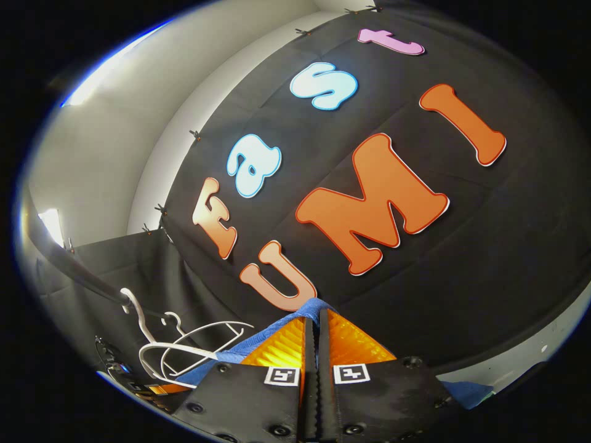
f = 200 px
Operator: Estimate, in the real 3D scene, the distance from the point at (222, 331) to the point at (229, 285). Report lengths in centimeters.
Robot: About 37.1cm
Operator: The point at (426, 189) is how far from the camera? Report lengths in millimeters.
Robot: About 441mm
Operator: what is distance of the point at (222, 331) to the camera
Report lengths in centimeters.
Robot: About 89.0cm
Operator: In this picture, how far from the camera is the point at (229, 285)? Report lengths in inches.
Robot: About 33.2in
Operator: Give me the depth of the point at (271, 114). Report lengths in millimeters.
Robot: About 639mm
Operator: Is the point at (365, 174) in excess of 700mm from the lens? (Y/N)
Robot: N
